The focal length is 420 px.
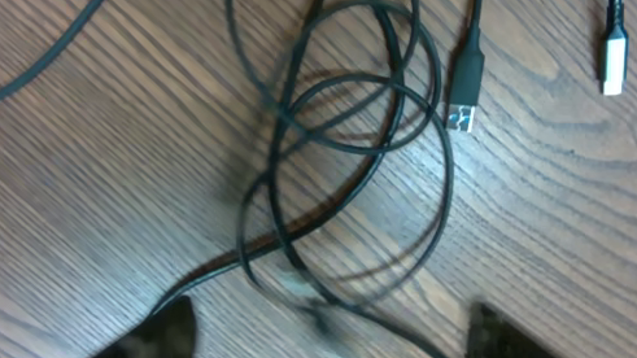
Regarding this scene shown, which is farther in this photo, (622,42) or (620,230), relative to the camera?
(620,230)

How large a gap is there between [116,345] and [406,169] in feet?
0.556

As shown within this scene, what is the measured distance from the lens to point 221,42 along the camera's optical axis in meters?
0.206

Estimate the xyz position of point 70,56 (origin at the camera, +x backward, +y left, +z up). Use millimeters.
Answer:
(-208, 121, 60)

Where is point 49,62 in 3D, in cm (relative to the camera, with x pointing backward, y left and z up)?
(-20.8, 13.0, 5.7)

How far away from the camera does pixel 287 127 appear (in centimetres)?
21.3

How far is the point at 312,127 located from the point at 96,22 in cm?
11.5

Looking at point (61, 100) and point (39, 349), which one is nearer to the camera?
point (61, 100)

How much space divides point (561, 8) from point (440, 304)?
0.166 m

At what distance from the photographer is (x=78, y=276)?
0.754 feet

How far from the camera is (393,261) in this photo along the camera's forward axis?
0.740ft

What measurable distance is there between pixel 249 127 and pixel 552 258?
0.177 metres

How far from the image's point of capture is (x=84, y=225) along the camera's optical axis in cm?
22.4

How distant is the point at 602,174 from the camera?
217mm

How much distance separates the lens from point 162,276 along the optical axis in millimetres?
228

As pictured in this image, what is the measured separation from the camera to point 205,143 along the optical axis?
215 millimetres
